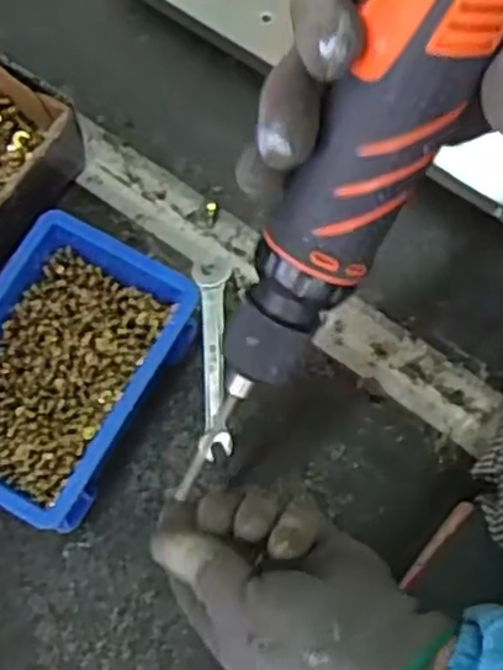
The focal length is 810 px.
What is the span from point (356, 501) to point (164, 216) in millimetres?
205

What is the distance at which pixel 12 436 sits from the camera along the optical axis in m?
0.42

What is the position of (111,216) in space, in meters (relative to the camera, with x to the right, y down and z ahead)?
(-0.086, -0.072, 0.495)

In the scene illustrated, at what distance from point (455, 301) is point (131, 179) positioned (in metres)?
0.21

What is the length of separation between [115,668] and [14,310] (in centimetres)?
19.8

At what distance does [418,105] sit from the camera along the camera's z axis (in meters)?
0.25

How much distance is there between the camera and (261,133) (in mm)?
260

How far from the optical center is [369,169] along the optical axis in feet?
0.87

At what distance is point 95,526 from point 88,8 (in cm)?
34.4

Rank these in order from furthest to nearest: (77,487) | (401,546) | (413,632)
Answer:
(401,546) → (77,487) → (413,632)

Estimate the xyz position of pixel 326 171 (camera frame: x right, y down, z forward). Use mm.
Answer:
(24, -53, 272)

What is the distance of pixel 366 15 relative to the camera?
0.25 m

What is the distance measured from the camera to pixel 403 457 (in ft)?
1.47

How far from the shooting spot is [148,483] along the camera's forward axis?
1.443 feet

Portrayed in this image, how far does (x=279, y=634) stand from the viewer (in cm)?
32.9

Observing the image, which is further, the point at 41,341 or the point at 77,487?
the point at 41,341

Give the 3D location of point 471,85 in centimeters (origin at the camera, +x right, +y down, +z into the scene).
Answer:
(6.5, -7.4, 25.3)

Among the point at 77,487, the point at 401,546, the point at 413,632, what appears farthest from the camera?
the point at 401,546

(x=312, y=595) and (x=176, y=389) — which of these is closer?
(x=312, y=595)

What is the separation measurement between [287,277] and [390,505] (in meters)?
0.20

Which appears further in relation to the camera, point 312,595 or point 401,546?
point 401,546

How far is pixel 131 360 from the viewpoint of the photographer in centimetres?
43.2

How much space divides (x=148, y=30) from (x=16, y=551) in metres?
0.34
